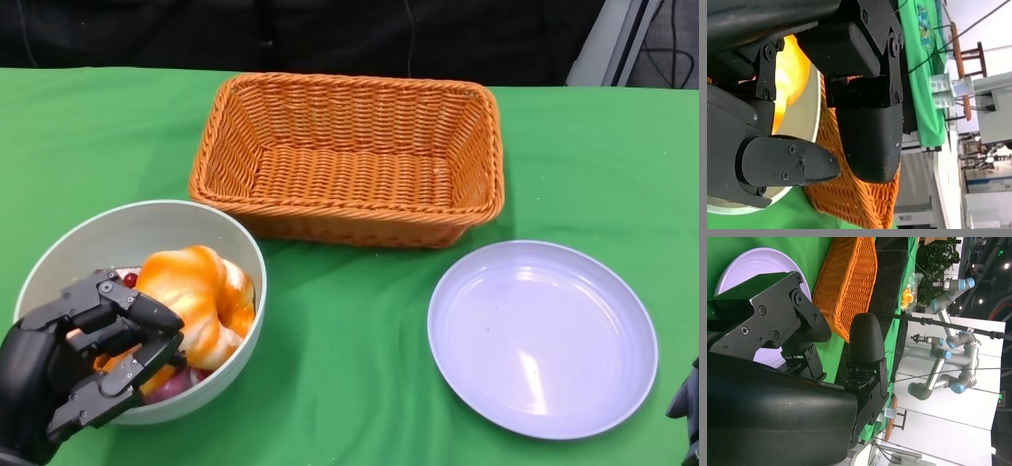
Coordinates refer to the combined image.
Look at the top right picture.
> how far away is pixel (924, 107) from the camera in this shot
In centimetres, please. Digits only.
106.2
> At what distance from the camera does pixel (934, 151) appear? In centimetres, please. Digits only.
122.5
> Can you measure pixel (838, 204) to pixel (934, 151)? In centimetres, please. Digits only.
86.2
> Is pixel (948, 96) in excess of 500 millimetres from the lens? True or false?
true
